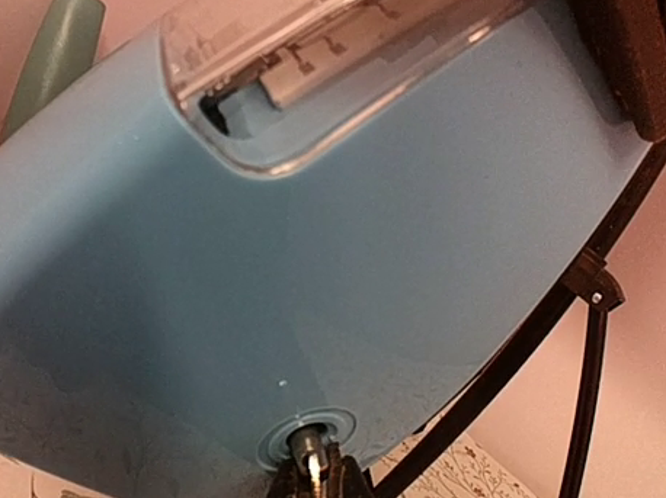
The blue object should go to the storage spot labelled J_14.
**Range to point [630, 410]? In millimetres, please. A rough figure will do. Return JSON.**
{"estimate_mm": 526}

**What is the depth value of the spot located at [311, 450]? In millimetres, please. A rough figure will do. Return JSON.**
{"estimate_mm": 86}

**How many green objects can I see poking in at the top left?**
There is one green object at the top left.

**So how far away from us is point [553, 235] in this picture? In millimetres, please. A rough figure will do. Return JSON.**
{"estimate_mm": 87}

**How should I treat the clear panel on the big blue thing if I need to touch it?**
Touch it gently and keep hard or sharp tips away so it doesn't get scratched.

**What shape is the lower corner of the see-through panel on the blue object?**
It is rounded, curving smoothly rather than coming to a sharp point.

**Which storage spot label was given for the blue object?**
J_14

